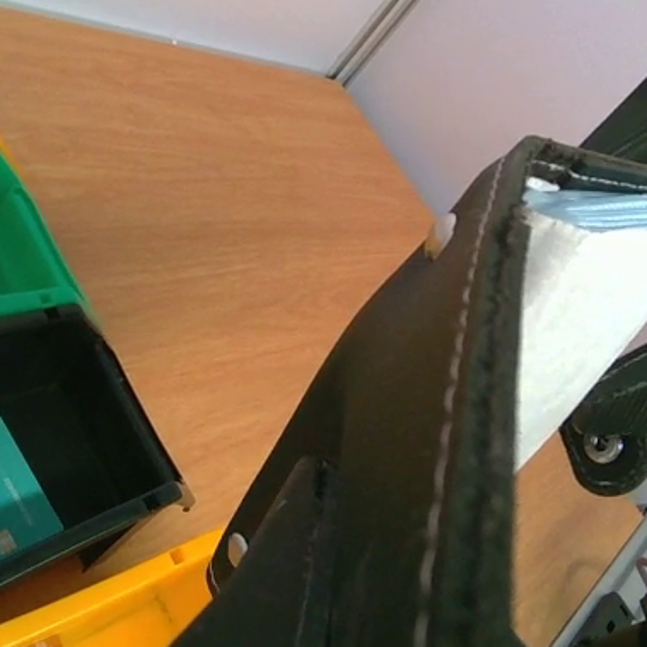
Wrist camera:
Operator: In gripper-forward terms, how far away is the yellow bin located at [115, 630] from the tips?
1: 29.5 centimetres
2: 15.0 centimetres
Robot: 2
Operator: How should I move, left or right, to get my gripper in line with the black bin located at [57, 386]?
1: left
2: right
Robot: 1
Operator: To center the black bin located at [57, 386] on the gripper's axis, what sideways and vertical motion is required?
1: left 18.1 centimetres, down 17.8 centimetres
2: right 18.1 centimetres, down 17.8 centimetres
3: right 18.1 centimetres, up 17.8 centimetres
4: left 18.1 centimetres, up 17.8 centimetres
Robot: 1
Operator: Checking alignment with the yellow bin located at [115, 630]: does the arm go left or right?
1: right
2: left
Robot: 2
